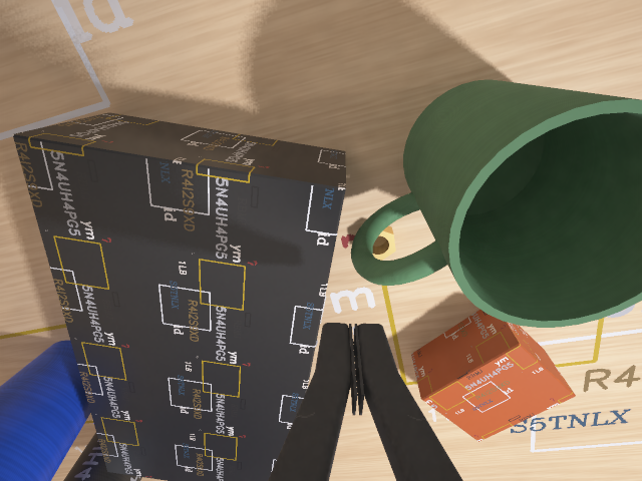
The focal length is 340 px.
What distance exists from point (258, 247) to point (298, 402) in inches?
3.97

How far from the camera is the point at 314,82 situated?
16.9cm

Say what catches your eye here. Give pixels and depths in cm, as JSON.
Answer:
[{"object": "cup", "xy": [41, 415], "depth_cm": 21.6}, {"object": "nut", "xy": [386, 246], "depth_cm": 20.4}, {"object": "mug", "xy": [531, 210], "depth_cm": 16.9}, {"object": "box", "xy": [187, 284], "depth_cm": 15.6}]

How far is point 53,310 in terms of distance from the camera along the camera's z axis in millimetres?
253

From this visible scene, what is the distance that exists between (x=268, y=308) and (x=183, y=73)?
4.92 inches

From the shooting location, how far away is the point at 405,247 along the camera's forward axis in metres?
0.209

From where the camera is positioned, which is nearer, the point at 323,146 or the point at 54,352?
the point at 323,146

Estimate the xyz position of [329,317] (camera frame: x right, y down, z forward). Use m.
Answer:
(0.006, 0.054, 0.240)

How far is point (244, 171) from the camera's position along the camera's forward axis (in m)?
0.130

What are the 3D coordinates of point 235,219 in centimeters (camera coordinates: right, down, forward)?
(-3.5, -0.8, 13.9)

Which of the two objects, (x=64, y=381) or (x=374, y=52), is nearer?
(x=374, y=52)

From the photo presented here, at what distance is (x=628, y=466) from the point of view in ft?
0.980

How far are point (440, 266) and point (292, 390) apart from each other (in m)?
0.114

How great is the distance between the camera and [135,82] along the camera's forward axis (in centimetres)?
17.4

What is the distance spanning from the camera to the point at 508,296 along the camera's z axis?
0.415 feet

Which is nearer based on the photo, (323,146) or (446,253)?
(446,253)

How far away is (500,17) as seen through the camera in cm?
15.2

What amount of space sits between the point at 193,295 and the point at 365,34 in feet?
0.480
